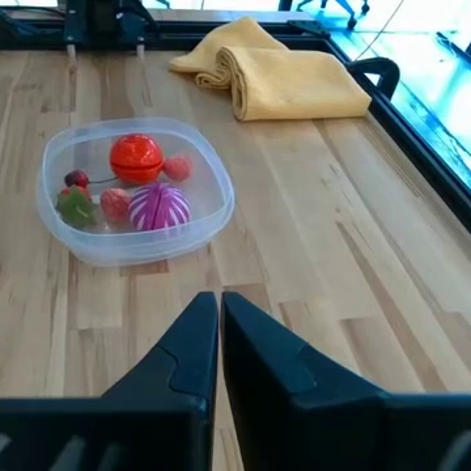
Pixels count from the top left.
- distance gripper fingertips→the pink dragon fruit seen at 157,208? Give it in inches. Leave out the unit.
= 10.8
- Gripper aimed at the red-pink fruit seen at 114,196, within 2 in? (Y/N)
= N
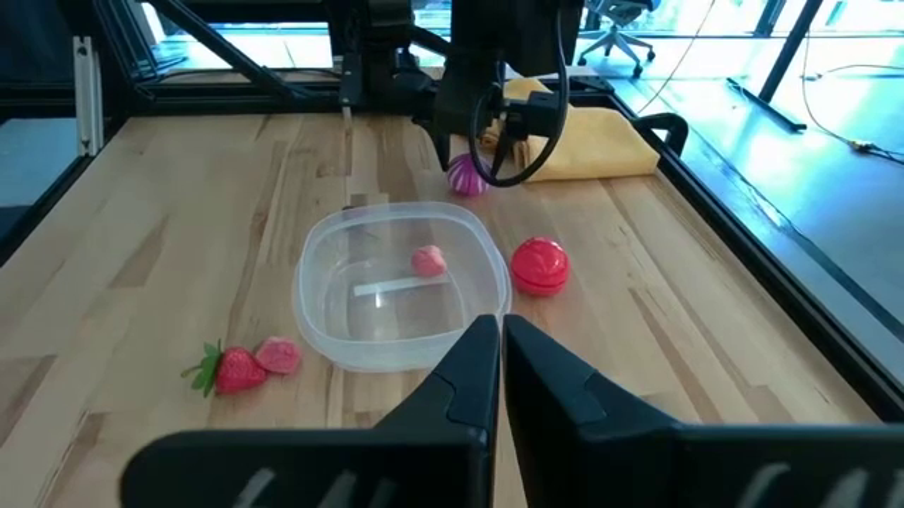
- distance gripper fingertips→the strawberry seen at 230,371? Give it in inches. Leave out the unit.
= 11.6
